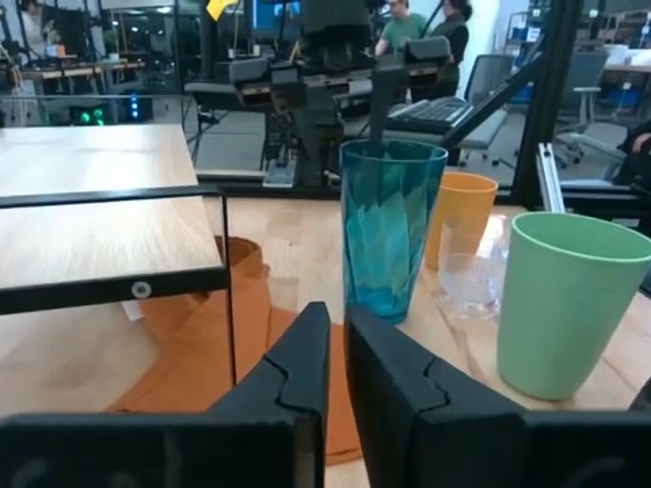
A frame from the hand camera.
Distance from the jaw tips to the tall teal ribbed tumbler @ x=387, y=224 along the approach axis in cm? Digits only.
24.0
Based on this wrist cam shot, is the tall teal ribbed tumbler @ x=387, y=224 left of where the TCP is now? True or false?
false
